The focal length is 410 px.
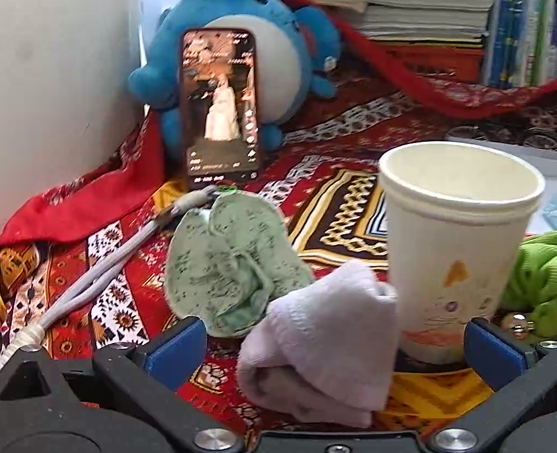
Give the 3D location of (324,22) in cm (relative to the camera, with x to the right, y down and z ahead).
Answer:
(5.1, -25.6, 47.0)

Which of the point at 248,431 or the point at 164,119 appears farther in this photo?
the point at 164,119

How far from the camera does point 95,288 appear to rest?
0.798 feet

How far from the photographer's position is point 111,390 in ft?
0.266

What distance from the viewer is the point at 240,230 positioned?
0.669ft

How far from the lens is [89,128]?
1.243 ft

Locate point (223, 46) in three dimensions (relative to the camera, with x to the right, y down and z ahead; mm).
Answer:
(-60, -182, 389)

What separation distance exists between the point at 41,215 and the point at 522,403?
0.338m

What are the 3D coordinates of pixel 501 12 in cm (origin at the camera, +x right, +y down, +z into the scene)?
(29.9, -30.0, 45.2)

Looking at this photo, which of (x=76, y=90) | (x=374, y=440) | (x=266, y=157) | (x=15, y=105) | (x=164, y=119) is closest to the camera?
(x=374, y=440)

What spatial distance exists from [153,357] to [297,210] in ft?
0.824

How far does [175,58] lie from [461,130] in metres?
0.367

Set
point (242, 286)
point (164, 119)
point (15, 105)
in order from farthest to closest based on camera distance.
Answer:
point (164, 119)
point (15, 105)
point (242, 286)

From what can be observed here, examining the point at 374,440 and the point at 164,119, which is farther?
the point at 164,119

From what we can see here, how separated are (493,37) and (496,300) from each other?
0.467 metres

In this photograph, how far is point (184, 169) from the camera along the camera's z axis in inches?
15.17

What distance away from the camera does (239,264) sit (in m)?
0.202

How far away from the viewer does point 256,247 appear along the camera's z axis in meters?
0.202

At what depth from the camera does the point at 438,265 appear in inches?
6.29

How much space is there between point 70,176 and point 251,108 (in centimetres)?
19.4

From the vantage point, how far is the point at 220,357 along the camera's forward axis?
0.198 meters

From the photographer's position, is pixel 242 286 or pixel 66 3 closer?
pixel 242 286

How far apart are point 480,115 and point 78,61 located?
0.483 meters
